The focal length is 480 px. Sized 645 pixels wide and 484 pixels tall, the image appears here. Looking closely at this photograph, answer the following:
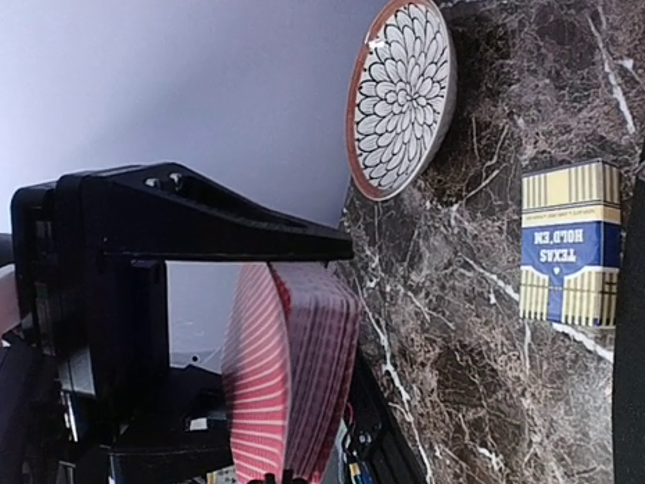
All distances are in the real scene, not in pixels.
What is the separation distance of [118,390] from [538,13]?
347 millimetres

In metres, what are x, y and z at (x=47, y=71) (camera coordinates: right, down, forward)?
(-0.328, -0.211, 0.484)

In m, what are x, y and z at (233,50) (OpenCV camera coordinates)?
(-0.104, -0.234, 0.540)

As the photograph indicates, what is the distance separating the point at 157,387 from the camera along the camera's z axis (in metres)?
0.18

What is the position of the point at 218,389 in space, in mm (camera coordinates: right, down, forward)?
(-41, 58, 179)

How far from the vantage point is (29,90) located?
486mm

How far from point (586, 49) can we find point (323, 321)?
0.866 feet

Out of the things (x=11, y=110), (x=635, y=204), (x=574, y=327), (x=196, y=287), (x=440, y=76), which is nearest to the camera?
(x=635, y=204)

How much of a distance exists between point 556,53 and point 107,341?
31.4cm

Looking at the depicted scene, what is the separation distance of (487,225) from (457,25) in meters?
0.19

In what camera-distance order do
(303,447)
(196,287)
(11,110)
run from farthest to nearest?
1. (196,287)
2. (11,110)
3. (303,447)

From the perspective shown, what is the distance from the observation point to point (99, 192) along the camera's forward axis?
0.12 metres

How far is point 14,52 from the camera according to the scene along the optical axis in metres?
0.46

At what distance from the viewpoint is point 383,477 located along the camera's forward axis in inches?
17.55

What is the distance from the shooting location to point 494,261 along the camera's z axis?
13.29 inches

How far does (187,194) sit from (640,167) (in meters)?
0.22

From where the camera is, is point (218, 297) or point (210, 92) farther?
point (218, 297)

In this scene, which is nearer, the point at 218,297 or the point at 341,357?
the point at 341,357

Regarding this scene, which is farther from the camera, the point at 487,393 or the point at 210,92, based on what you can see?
the point at 210,92

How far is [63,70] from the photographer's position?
1.604 feet

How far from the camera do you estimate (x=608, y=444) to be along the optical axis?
0.716ft

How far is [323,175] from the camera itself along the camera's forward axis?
2.126 ft

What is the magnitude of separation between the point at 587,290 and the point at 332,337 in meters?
0.19
